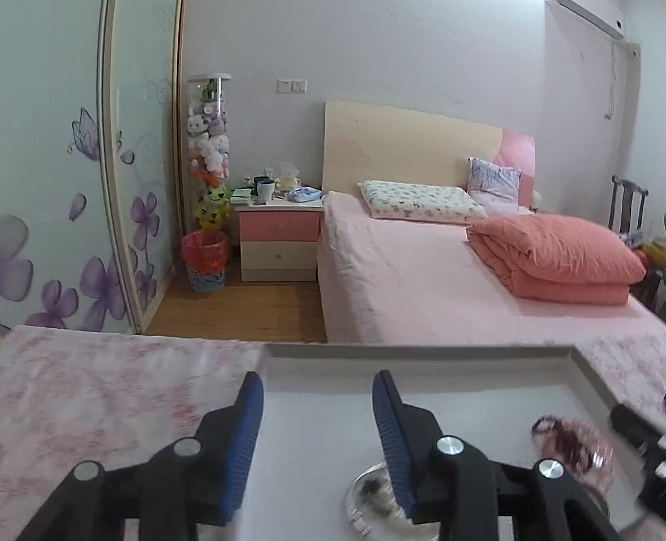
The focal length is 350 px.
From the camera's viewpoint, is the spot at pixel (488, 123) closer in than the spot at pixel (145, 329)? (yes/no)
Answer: no
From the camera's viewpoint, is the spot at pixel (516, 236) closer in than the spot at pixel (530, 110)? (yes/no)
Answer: yes
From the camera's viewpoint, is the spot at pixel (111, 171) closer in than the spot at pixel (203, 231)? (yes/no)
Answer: yes
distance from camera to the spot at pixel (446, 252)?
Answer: approx. 4.6 feet
